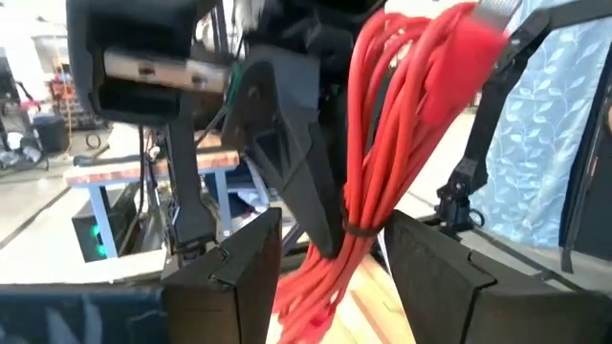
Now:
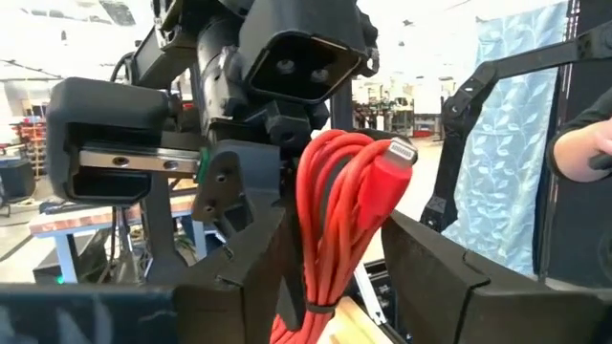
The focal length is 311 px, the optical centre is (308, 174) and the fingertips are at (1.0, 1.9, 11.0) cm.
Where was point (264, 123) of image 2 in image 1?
[302, 36]
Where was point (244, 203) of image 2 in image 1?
[277, 126]
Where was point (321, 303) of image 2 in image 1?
[364, 225]
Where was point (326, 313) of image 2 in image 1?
[368, 239]
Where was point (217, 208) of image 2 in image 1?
[249, 132]
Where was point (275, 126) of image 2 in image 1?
[315, 38]
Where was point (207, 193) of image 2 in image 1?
[237, 114]
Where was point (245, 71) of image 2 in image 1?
out of view
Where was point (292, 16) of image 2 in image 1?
out of view
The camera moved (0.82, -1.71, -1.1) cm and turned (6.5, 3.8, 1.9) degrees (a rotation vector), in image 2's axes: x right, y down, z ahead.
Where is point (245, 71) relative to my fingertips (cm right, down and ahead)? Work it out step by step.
Match in image 1: out of view, so can't triangulate
Estimated depth ≈ 15.1 cm
Right of the camera = (x − centre x) × depth ÷ focal length = (245 − 308) × 15.1 ÷ 311 = -3.1 cm
Down from the camera = (y − centre y) × depth ÷ focal length = (71 − 174) × 15.1 ÷ 311 = -5.0 cm
From the fingertips = (right, down, depth) − fingertips = (-3.1, -5.0, 15.1) − (1.0, 1.9, 11.0) = (-4.1, -6.9, 4.1) cm
If I closed now, would that point be between the fingertips? no
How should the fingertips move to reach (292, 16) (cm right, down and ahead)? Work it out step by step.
Match in image 1: out of view, so can't triangulate
Estimated depth ≈ 12.8 cm
Right of the camera = (x − centre x) × depth ÷ focal length = (292 − 308) × 12.8 ÷ 311 = -0.7 cm
Down from the camera = (y − centre y) × depth ÷ focal length = (16 − 174) × 12.8 ÷ 311 = -6.5 cm
From the fingertips = (right, down, depth) − fingertips = (-0.7, -6.5, 12.8) − (1.0, 1.9, 11.0) = (-1.7, -8.4, 1.8) cm
If I closed now, would that point be between the fingertips? no
